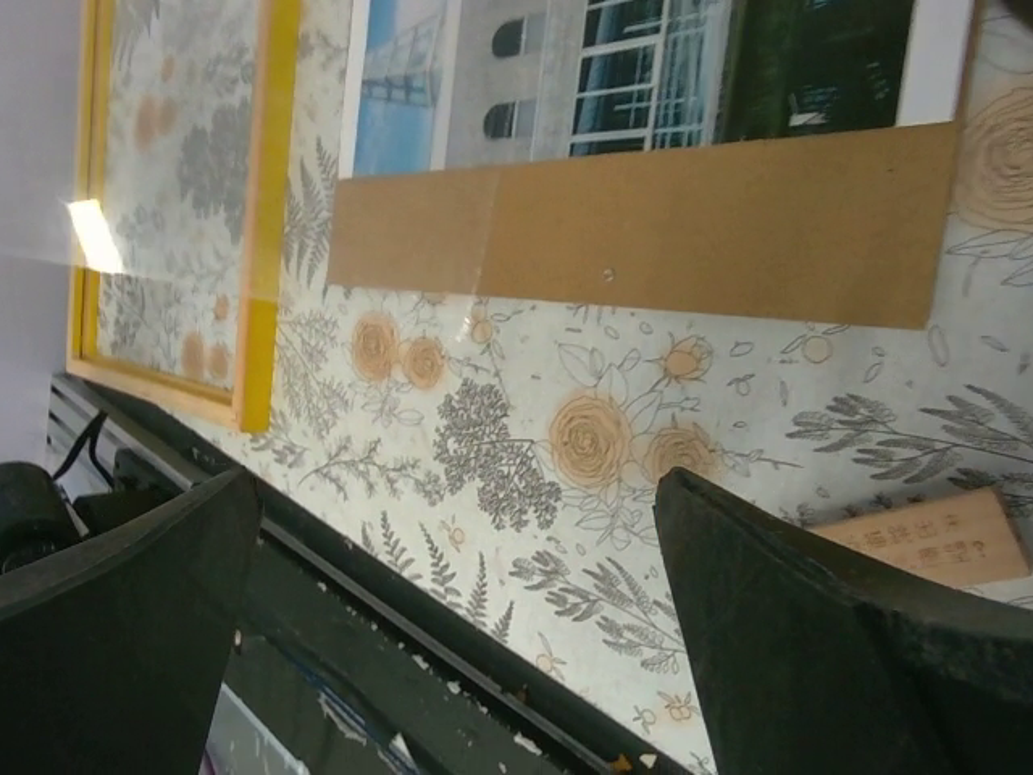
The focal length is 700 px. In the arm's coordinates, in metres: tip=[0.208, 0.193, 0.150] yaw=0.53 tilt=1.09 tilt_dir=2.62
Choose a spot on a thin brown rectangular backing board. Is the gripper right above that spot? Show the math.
Thin brown rectangular backing board: pixel (782, 230)
Going straight down, the gripper lands at: (736, 444)
Gap right in the picture ≈ 0.018 m
Gap up in the picture ≈ 0.075 m
Picture right, in the arm's axes = (cos(yaw), sin(yaw)) = (cos(0.53), sin(0.53)) = (0.863, 0.506)
Picture up, in the arm's axes = (-sin(yaw), cos(yaw)) = (-0.506, 0.863)
Move = gap right * picture right + gap up * picture up = 0.018 * (0.863, 0.506) + 0.075 * (-0.506, 0.863) = (-0.022, 0.074) m
New position = tip + move = (0.208, 0.193) + (-0.022, 0.074) = (0.186, 0.267) m
Distance to move = sqrt((-0.022)^2 + 0.074^2) = 0.077 m
Lined up (within 0.02 m)? 0.077 >= 0.02, so no
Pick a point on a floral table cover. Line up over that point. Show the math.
Floral table cover: pixel (488, 420)
Going straight down, the gripper lands at: (736, 444)
Gap right in the picture ≈ -0.120 m
Gap up in the picture ≈ 0.008 m
Picture right, in the arm's axes = (cos(yaw), sin(yaw)) = (cos(0.53), sin(0.53)) = (0.863, 0.506)
Picture up, in the arm's axes = (-sin(yaw), cos(yaw)) = (-0.506, 0.863)
Move = gap right * picture right + gap up * picture up = -0.120 * (0.863, 0.506) + 0.008 * (-0.506, 0.863) = (-0.108, -0.054) m
New position = tip + move = (0.208, 0.193) + (-0.108, -0.054) = (0.100, 0.139) m
Distance to move = sqrt((-0.108)^2 + (-0.054)^2) = 0.121 m
Lined up to begin with (within 0.02 m)? 0.121 >= 0.02, so no
